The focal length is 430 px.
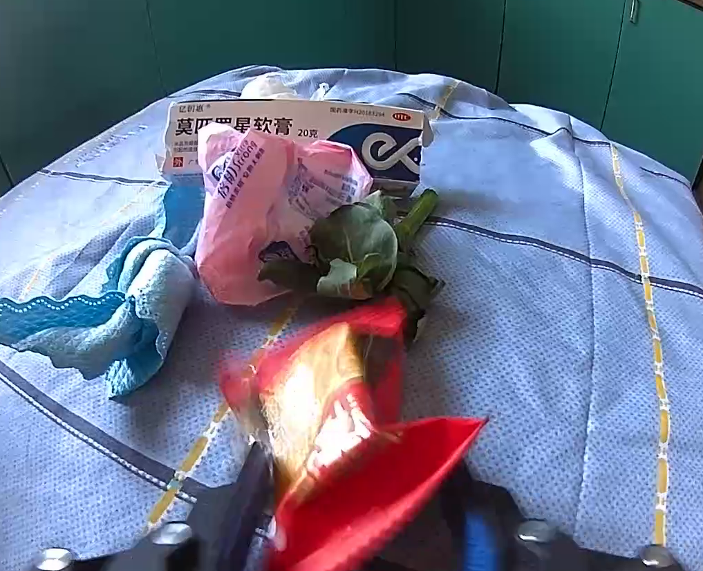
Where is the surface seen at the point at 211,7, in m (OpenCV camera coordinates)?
(-0.305, -0.629, 0.761)

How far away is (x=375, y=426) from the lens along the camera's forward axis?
87mm

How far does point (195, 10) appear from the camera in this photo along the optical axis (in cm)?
72.8

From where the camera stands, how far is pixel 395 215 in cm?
17.2

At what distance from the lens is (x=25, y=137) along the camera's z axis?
1.720ft

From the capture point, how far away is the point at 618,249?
20.1cm

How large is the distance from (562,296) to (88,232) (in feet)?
0.881

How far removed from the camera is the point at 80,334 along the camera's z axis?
0.418ft

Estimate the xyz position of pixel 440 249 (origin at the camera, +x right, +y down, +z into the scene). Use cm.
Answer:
(4.2, -1.8, 19.9)

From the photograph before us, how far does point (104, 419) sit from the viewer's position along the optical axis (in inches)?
5.31

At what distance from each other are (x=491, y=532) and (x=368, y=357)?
0.057 metres

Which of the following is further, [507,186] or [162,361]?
[507,186]

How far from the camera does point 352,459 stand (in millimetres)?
84

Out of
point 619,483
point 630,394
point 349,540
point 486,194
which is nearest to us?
point 349,540

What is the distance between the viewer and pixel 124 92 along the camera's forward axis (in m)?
0.676

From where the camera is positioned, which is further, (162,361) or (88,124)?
(88,124)

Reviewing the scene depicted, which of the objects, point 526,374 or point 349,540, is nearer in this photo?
point 349,540

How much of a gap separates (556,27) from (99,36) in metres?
1.378

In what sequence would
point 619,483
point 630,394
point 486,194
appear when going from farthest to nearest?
point 486,194, point 630,394, point 619,483

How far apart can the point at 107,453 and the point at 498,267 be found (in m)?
0.180

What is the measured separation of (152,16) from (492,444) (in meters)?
0.901

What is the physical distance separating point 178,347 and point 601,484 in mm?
165

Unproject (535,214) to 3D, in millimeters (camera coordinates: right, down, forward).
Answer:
(102, -42, 222)
